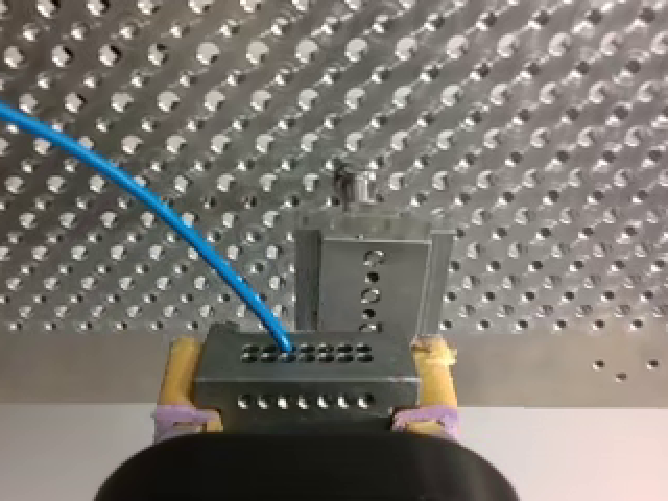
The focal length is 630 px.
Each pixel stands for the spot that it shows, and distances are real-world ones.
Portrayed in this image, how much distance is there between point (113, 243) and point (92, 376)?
0.105m

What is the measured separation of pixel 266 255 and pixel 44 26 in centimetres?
14.0

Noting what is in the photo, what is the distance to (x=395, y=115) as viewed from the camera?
27.2 centimetres

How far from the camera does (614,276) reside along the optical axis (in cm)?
32.5

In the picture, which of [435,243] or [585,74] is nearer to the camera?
[435,243]

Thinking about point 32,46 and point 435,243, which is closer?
point 435,243

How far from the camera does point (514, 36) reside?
0.833 feet

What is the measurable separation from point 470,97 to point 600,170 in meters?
0.071

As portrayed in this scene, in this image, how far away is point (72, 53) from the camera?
0.842 ft

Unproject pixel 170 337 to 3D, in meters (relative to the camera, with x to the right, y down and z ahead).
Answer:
(-0.092, 0.049, 0.349)

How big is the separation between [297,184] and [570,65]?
124 millimetres

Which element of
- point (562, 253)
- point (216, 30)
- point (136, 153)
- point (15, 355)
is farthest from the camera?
point (15, 355)

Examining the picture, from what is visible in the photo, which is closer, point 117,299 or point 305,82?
point 305,82

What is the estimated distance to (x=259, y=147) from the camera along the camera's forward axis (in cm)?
28.1

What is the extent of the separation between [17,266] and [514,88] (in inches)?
10.07

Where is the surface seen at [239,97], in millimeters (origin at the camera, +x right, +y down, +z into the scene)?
(-40, -65, 266)

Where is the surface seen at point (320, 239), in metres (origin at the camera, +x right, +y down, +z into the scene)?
(-0.004, -0.003, 0.169)

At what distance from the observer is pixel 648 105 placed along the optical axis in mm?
272

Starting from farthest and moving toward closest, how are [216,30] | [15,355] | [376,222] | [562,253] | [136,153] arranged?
[15,355]
[562,253]
[136,153]
[216,30]
[376,222]

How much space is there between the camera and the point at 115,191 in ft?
0.961

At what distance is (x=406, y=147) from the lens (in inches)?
11.07

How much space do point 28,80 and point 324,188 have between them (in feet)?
0.443

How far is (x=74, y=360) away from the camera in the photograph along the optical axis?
361 millimetres
